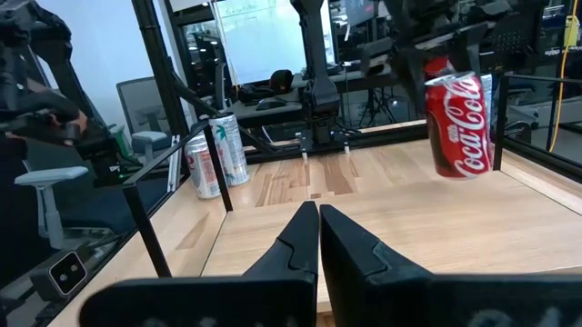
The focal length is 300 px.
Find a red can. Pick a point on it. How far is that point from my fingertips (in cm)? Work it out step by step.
Where the fingertips would meet: pixel (324, 215), depth ≈ 10.9 cm
Red can: pixel (457, 119), depth ≈ 34.7 cm
Ahead = object depth - fingertip depth = 34.7 - 10.9 = 23.8 cm
Right of the fingertips ≈ 18.1 cm
Down from the fingertips ≈ -7.2 cm
Distance = √(ahead² + right² + down²) = √(23.8² + 18.1² + (-7.2)²) = 30.8 cm
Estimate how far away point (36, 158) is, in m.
1.409
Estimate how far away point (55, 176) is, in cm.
123.1
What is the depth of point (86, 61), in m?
2.891
